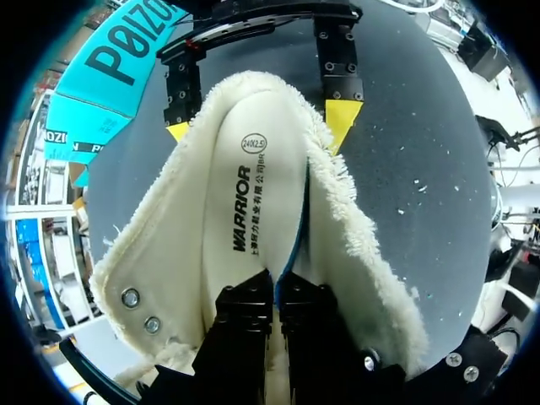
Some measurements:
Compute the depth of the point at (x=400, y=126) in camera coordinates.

Close to 9.6 cm.

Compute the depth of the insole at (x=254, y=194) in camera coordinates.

Close to 10.4 cm.

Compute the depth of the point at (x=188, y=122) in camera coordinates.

Close to 9.0 cm.

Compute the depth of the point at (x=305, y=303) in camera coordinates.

Close to 7.4 cm.

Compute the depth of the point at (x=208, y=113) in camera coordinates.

Close to 8.3 cm.

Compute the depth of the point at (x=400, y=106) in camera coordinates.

Close to 9.4 cm.

